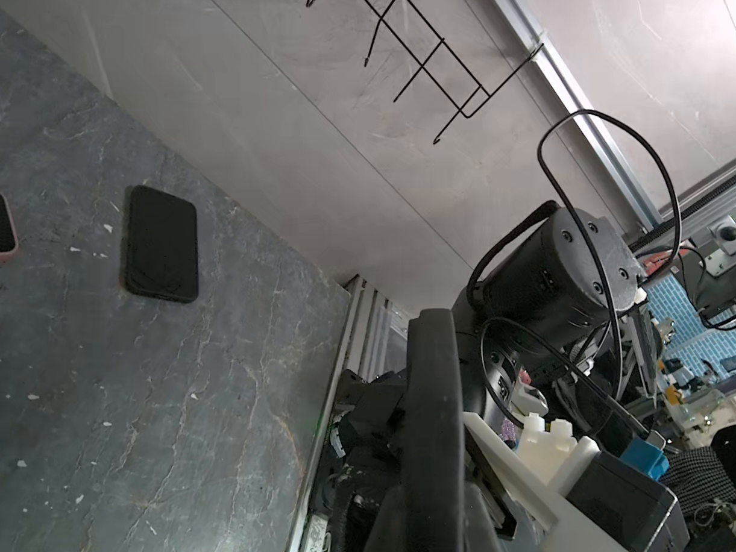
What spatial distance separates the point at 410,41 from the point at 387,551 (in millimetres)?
609

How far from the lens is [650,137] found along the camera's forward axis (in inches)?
22.34

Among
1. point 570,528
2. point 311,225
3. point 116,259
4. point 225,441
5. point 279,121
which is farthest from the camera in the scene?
point 311,225

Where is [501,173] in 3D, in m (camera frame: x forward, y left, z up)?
(0.645, -0.223, 0.159)

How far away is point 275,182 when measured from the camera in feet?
2.400

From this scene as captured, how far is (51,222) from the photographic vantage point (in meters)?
0.477

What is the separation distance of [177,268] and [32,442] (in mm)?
217

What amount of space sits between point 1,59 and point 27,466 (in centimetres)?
44.8

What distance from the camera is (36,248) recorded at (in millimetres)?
452

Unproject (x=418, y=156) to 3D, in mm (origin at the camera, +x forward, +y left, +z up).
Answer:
(658, -87, 183)

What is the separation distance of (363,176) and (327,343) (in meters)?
0.266

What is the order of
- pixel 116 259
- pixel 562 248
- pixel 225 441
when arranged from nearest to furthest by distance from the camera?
pixel 562 248
pixel 225 441
pixel 116 259

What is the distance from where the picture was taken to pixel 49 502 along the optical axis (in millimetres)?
351

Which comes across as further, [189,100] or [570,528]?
[189,100]

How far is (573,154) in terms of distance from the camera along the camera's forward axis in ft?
1.987

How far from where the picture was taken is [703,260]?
61.2 centimetres

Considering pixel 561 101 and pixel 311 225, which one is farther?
pixel 311 225

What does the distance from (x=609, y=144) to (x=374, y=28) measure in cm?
37.9

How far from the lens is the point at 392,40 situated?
573 mm

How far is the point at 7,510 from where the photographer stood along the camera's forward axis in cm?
33.6

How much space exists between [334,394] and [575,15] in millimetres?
593

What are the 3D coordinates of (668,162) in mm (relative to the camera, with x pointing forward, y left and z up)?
(581, -480, 171)

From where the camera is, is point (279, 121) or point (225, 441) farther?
point (279, 121)
